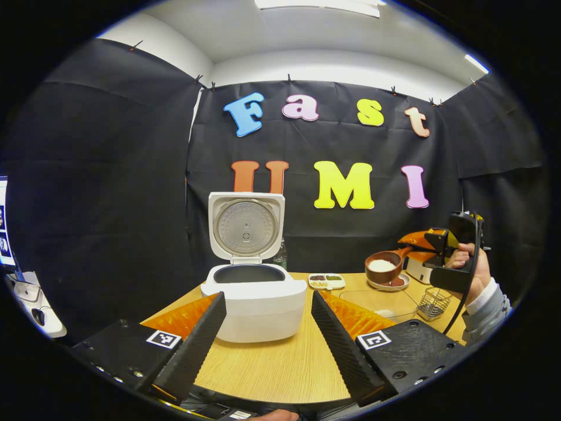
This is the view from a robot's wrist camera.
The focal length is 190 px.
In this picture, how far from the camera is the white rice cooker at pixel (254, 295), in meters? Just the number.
0.298

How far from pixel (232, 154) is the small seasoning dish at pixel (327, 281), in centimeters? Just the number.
88.9

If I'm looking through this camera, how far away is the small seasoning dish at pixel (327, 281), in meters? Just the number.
0.711

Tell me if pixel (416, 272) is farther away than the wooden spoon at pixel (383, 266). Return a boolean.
true

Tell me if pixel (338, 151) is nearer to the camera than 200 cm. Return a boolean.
true

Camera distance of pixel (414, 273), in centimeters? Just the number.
64.6

